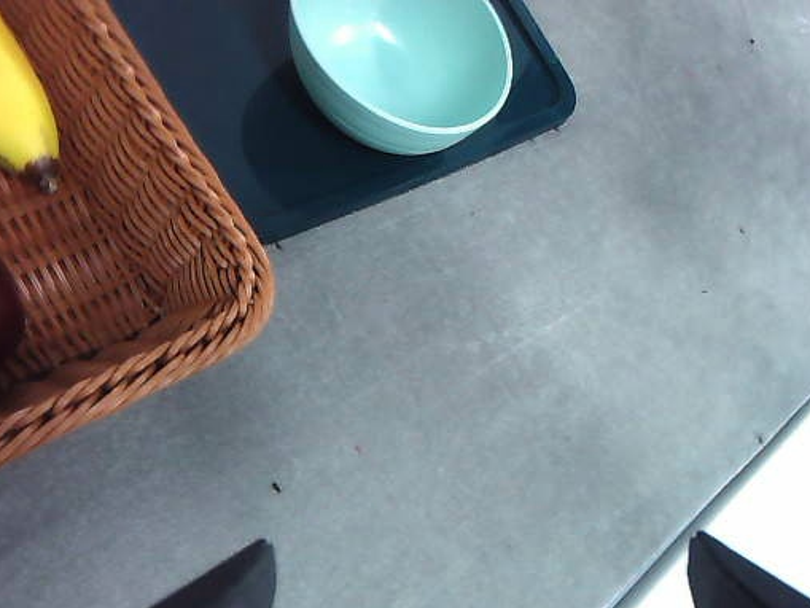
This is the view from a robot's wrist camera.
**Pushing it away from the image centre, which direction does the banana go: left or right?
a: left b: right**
a: left

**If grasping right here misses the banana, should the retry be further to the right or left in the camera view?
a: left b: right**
a: left

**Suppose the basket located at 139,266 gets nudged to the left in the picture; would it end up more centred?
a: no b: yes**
a: no

